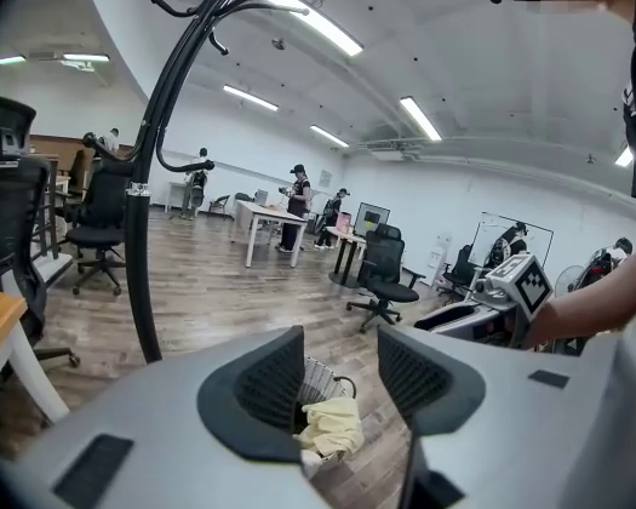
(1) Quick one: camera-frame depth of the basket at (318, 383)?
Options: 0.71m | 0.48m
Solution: 0.71m
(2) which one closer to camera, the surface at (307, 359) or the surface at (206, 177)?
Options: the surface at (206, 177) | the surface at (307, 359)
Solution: the surface at (307, 359)
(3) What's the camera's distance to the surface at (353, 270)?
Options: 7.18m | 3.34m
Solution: 3.34m
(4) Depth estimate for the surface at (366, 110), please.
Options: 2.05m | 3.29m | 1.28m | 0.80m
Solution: 3.29m
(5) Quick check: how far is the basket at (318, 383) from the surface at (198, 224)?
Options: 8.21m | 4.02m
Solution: 4.02m
